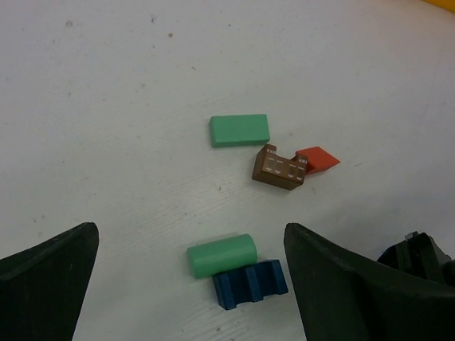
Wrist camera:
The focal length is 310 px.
Would a small move of the gripper to the camera's right take it farther from the blue notched block located at column 249, row 283? No.
In an image editor, if I drag the blue notched block located at column 249, row 283 horizontally until it overlaps the gripper, which direction, left or right, do I drag? Left.
